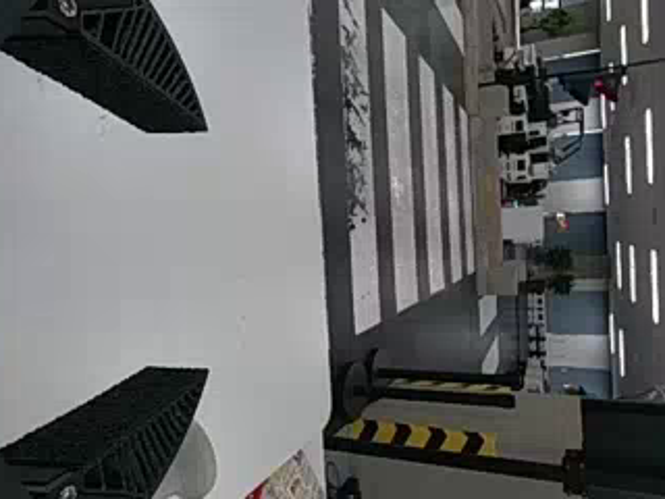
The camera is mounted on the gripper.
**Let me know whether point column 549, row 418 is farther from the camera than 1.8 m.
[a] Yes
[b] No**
[a]

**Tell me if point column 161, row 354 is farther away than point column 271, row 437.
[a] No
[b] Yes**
[a]

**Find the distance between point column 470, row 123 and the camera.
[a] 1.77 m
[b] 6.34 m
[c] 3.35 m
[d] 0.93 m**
[b]

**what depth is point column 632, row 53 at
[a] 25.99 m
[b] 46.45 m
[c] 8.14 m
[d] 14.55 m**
[c]

